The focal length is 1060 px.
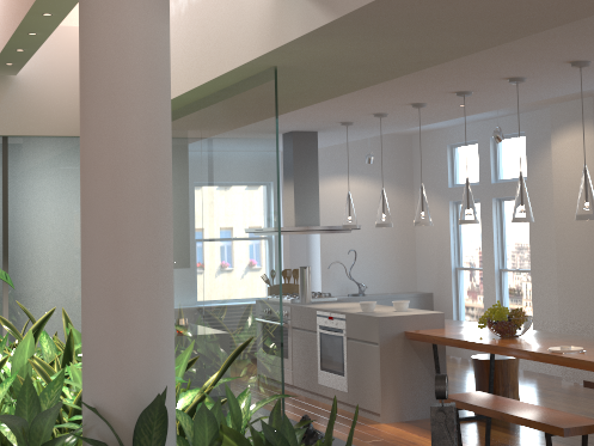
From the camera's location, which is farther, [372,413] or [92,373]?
[372,413]

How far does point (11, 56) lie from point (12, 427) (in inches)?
148

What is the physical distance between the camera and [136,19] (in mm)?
3763

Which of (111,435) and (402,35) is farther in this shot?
(402,35)

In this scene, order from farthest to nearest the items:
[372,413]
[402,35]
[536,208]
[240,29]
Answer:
[536,208], [372,413], [240,29], [402,35]

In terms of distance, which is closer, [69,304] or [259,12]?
[259,12]

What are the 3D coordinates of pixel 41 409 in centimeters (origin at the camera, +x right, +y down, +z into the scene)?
(-93, 67, 399)

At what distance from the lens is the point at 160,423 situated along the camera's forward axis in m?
3.62

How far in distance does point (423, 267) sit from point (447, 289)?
2.10 feet

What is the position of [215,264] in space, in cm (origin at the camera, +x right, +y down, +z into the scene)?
(-43, 22, 566)

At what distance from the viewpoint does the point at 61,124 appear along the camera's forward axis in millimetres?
7898

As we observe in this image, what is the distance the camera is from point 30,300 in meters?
7.89

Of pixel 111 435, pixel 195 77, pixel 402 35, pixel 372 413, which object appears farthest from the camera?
pixel 372 413

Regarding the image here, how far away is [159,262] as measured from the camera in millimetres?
3801

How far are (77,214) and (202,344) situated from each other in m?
2.49

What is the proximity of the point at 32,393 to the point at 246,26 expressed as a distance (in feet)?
5.90

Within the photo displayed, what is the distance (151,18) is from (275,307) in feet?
5.16

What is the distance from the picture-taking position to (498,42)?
4.28 metres

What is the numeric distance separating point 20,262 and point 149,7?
4461mm

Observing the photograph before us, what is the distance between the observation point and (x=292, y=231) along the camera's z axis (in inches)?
402

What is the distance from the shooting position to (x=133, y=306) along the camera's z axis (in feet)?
12.3

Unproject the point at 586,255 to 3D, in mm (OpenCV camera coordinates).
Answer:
(2731, 307, 9899)

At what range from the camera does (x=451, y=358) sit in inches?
490
